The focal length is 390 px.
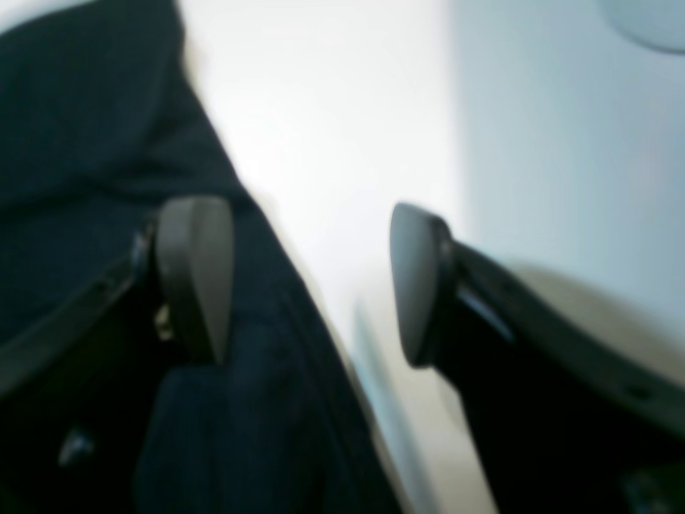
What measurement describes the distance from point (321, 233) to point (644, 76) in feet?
0.499

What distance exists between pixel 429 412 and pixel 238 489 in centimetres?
7.4

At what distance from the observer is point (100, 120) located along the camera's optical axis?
0.187 meters

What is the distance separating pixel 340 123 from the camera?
0.178 metres

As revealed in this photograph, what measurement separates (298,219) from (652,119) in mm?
150

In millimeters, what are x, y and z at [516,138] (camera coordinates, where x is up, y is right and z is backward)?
(50, 72, -170)

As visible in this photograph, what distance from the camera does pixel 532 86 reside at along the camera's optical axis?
17.7cm

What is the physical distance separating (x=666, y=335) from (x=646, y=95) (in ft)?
0.327

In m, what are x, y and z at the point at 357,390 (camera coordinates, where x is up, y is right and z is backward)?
(-0.050, 0.005, -0.146)

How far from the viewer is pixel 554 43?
0.182m

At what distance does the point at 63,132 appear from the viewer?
0.187 meters

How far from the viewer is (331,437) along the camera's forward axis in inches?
5.54

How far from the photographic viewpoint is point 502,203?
16.3 centimetres

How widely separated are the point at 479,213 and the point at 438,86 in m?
0.063

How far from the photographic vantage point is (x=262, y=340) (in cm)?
15.1

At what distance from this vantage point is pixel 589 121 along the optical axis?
17.1 centimetres

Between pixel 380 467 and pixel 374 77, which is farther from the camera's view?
pixel 374 77

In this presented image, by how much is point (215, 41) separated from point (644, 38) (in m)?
0.198

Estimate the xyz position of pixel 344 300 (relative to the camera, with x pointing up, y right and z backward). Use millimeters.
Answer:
(-17, 0, -155)

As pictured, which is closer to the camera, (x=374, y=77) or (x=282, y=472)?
(x=282, y=472)
